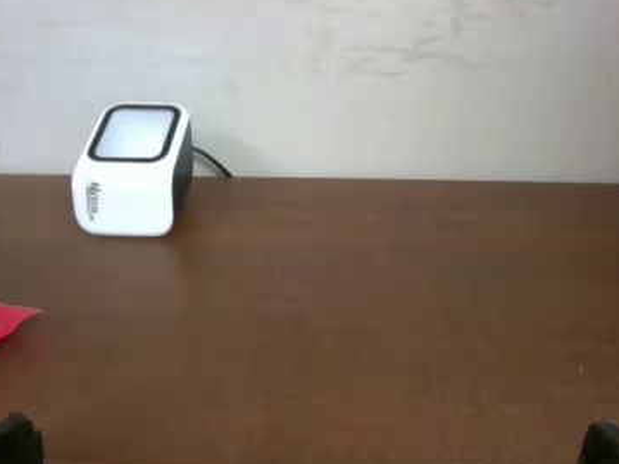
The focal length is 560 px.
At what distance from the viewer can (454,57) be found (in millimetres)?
575

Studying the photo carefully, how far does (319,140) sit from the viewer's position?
0.62 meters

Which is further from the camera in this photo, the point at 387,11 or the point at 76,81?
the point at 76,81

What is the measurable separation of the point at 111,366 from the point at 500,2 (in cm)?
48.2

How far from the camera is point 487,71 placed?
58.1 cm

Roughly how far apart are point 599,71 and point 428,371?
1.330 ft

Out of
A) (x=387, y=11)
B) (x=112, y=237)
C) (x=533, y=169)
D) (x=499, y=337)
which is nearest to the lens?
(x=499, y=337)

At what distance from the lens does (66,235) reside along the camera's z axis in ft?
1.67

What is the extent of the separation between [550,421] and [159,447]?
222 mm

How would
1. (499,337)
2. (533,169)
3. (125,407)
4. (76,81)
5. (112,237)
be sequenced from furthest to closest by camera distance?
(533,169), (76,81), (112,237), (499,337), (125,407)

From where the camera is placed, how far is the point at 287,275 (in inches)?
17.86

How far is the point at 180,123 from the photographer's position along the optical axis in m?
0.53

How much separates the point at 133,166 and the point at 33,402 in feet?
0.74

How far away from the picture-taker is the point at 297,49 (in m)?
0.57

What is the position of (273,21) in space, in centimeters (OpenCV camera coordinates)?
(-3.6, -20.9, 56.1)

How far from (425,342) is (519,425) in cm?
8.4

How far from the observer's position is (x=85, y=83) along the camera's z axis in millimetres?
593

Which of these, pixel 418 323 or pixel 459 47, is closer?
pixel 418 323

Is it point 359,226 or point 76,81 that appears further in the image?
point 76,81

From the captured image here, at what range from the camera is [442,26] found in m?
0.56

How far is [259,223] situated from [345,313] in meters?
0.16

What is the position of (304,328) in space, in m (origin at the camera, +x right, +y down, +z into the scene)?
(-0.004, 0.068, 0.394)

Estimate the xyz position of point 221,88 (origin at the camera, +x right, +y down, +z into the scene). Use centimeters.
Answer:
(-9.3, -15.1, 59.3)
